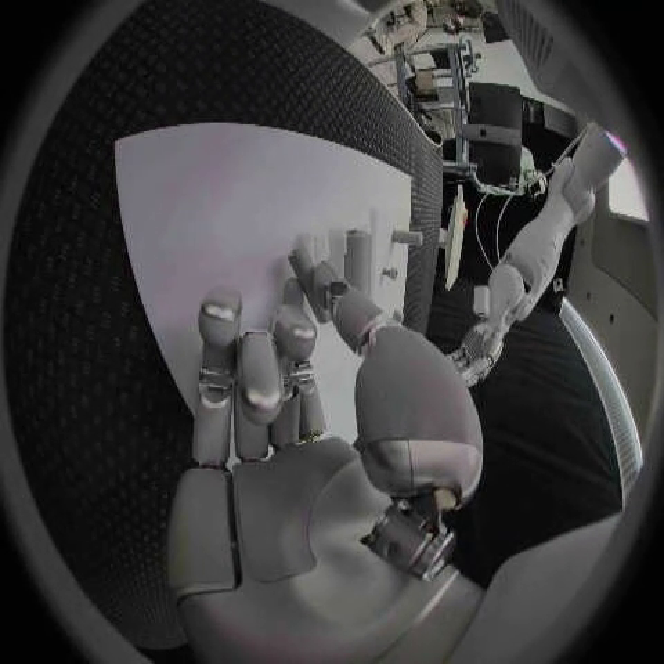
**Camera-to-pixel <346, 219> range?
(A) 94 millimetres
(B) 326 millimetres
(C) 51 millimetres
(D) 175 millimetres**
D

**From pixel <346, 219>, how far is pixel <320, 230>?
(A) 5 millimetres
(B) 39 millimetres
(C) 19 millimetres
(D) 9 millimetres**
B

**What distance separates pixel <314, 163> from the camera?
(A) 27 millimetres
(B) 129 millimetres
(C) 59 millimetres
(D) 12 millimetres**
B

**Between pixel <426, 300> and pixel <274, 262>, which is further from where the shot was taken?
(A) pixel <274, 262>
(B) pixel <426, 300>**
B

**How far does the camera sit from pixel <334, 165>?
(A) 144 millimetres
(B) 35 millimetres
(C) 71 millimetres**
A

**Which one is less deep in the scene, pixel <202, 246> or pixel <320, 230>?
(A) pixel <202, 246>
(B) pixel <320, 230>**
A

